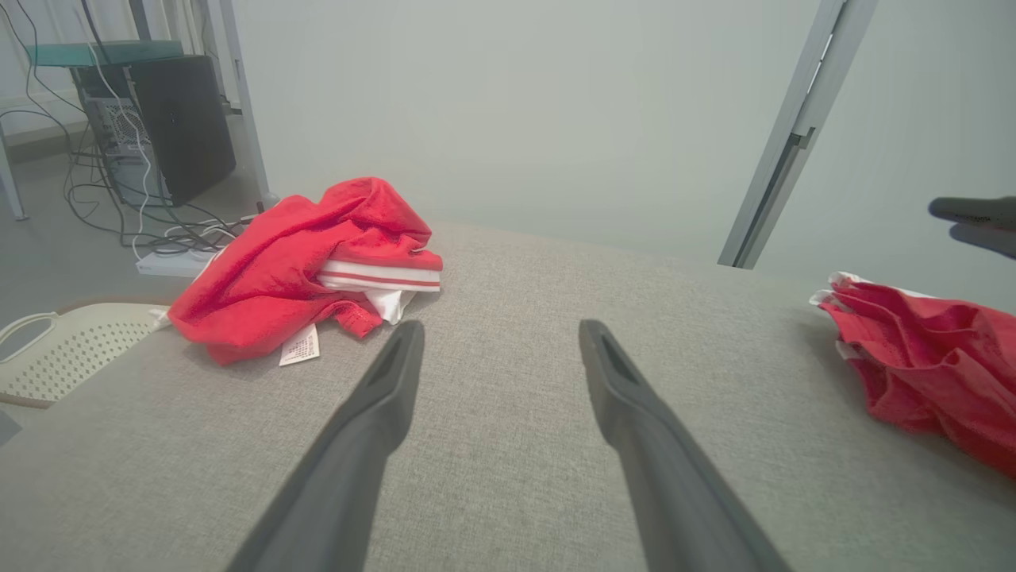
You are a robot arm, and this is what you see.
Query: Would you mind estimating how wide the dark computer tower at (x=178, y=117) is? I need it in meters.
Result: Best guess: 0.442 meters.
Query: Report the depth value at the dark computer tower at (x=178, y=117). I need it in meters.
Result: Maybe 1.315 meters.
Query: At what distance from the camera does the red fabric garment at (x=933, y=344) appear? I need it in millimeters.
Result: I'd estimate 228 millimeters.
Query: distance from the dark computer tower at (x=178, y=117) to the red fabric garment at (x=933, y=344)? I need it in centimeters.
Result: I get 187.3 centimeters.
